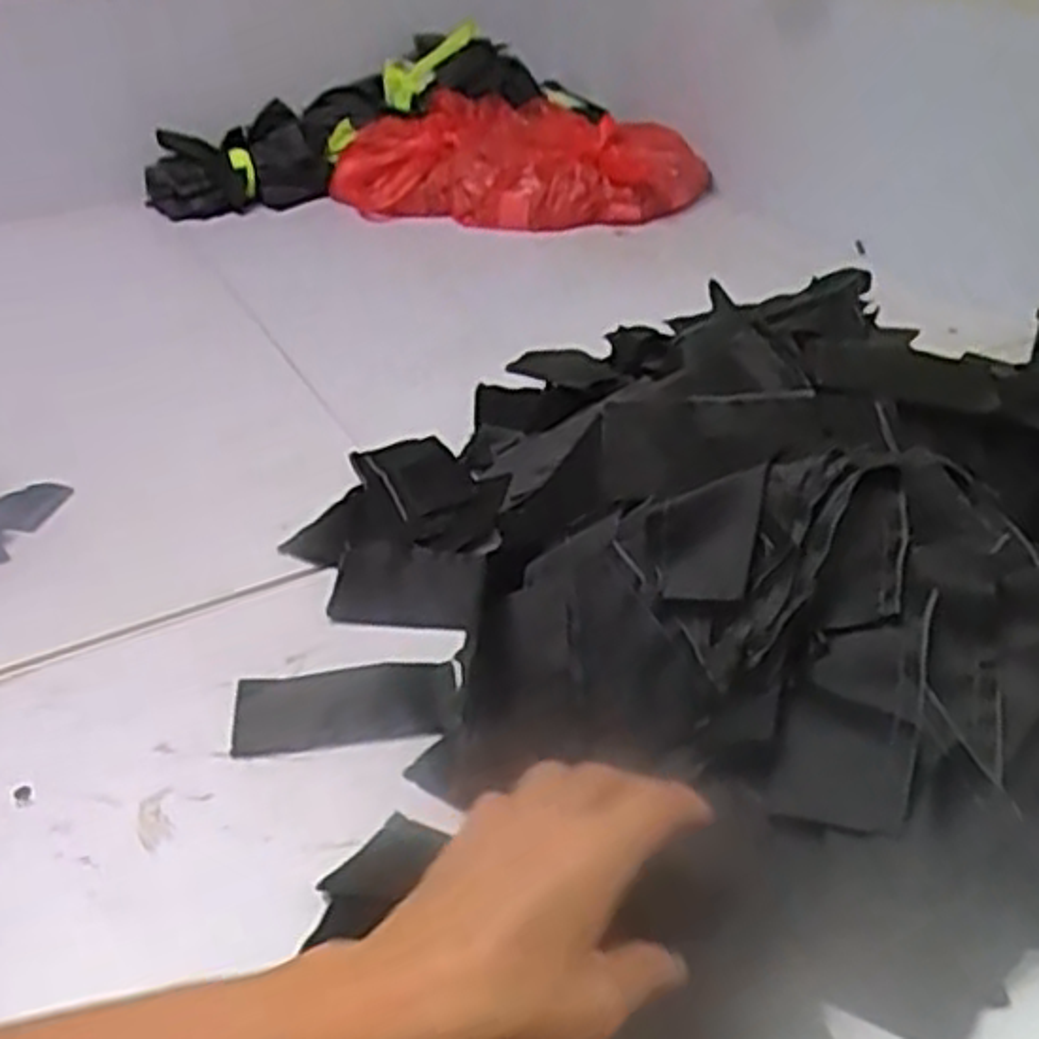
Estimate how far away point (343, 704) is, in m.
0.566
